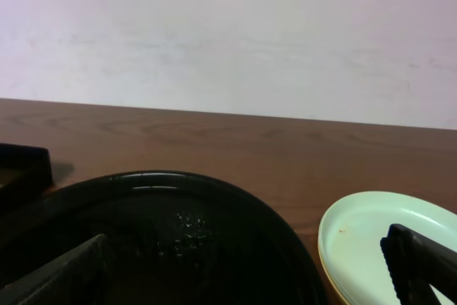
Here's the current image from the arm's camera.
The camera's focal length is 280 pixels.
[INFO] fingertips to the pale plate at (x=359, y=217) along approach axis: 19.6 cm
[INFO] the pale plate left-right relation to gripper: Right
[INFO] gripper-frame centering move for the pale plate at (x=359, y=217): Right 14.1 cm; down 13.8 cm
